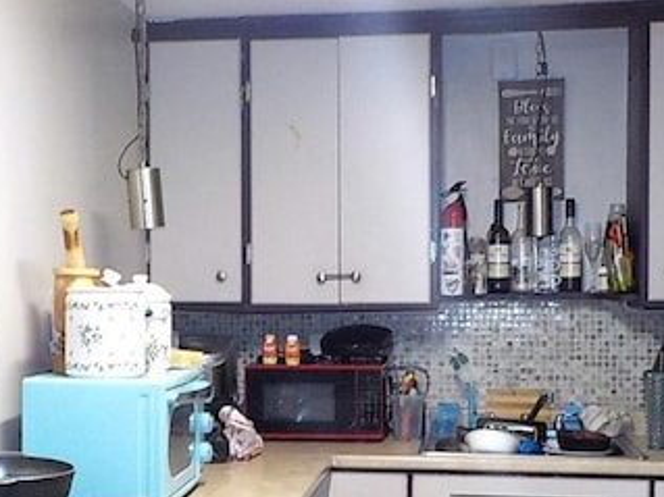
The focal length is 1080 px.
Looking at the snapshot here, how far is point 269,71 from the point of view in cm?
350

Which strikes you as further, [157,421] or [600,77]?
[600,77]

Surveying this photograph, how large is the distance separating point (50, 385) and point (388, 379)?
5.18 feet

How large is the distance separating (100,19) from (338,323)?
1294 mm

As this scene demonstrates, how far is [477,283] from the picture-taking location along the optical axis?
3.58m

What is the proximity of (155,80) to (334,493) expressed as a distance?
1.45 m

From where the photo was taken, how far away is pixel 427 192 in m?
3.42

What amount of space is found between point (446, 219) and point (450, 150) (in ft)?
1.03

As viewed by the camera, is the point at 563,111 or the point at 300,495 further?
the point at 563,111

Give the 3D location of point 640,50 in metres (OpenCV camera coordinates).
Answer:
(0.94, -0.60, 3.42)

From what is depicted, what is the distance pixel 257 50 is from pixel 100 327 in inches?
56.3

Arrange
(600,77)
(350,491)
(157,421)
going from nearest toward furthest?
1. (157,421)
2. (350,491)
3. (600,77)

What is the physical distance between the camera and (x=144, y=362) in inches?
94.1

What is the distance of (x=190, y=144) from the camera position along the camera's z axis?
3.51 m

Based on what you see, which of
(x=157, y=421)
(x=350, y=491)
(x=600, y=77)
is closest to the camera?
(x=157, y=421)

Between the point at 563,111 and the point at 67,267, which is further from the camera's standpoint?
the point at 563,111

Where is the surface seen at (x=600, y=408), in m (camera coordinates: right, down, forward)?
(0.89, 0.53, 3.58)

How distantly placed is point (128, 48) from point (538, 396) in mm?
1737

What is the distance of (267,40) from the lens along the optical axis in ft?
11.5

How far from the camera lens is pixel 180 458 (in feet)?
8.03

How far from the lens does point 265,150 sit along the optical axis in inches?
137

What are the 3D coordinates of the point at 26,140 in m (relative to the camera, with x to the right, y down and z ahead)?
(-0.73, -0.26, 2.59)

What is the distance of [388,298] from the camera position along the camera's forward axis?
11.2 feet
